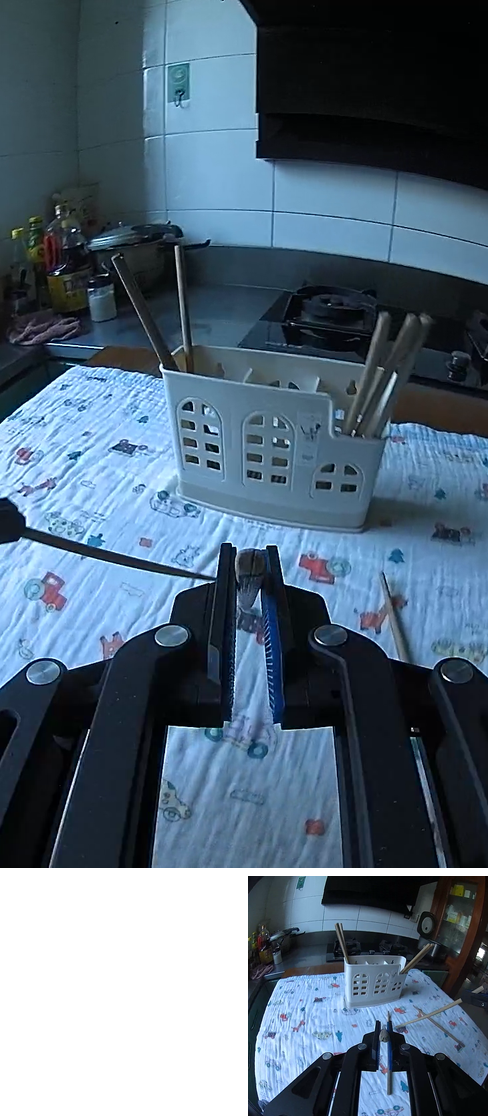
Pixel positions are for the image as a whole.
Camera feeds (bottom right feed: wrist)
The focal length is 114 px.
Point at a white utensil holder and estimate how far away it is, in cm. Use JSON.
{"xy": [375, 982], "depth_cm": 31.3}
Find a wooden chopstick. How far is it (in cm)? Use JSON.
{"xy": [384, 1036], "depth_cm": 11.7}
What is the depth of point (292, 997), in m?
0.311
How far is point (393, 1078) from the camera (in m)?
0.197
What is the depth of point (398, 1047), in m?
0.080
